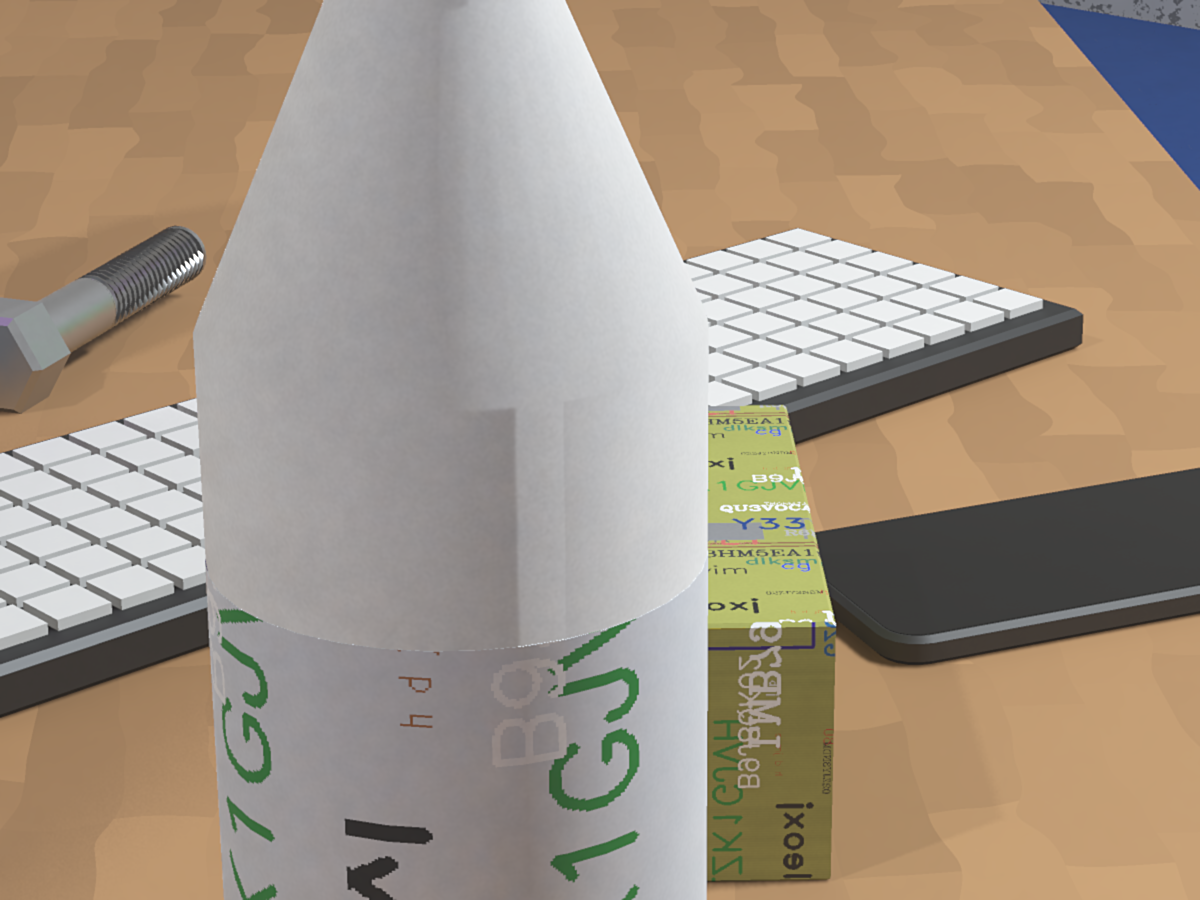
Camera-to-point at [1195, 714] range, in centimetres? A rough figure will do. Leave out the unit.
77

Given the bolt seen at [87, 312] and the point at [636, 141], return the one farther from the camera.
point at [636, 141]

Assess if the point at [90, 341] is at a larger distance from the camera than the point at [664, 757]. Return a boolean.
true

